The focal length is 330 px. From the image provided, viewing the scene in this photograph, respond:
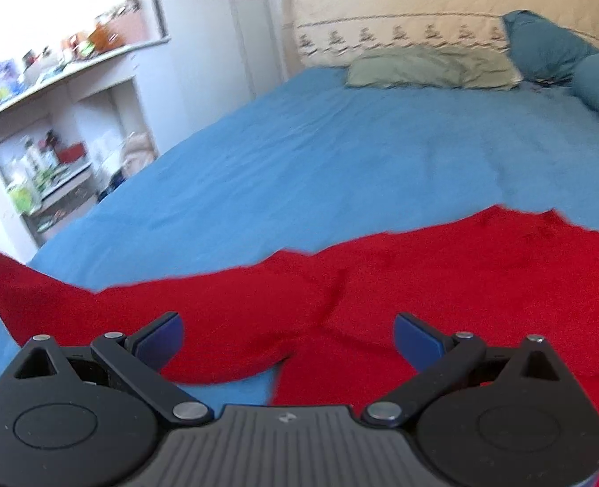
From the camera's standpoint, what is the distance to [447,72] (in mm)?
966

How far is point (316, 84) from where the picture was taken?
4.104 feet

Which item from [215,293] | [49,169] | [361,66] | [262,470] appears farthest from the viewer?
[361,66]

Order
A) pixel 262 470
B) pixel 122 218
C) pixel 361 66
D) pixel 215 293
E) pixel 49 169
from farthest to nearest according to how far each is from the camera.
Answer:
pixel 361 66
pixel 49 169
pixel 122 218
pixel 215 293
pixel 262 470

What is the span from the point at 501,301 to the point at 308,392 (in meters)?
0.193

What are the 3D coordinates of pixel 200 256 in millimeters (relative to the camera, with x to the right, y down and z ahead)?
(-124, 16, 399)

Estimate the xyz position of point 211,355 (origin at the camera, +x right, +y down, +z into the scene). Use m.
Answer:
(-0.075, 0.097, 0.265)

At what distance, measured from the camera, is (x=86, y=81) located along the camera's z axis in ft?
2.604

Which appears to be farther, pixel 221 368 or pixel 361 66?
pixel 361 66

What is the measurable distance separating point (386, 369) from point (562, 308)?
0.186 m

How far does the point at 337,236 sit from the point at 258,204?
0.155m

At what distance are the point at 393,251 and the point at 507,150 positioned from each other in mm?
434

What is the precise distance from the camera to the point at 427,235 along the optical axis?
0.361m

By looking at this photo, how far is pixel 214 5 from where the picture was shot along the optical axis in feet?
3.373

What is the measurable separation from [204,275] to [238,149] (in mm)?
441

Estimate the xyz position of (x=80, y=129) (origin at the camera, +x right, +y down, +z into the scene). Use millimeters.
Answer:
(-755, -401, 907)

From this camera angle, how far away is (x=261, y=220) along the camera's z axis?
17.77 inches

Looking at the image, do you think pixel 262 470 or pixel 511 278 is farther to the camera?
pixel 511 278

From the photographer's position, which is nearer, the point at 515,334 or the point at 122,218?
the point at 515,334

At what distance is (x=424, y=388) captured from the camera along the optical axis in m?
0.066

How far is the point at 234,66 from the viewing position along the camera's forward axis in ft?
3.948

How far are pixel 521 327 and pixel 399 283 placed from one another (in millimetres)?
126

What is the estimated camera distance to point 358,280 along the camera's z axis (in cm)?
31.6
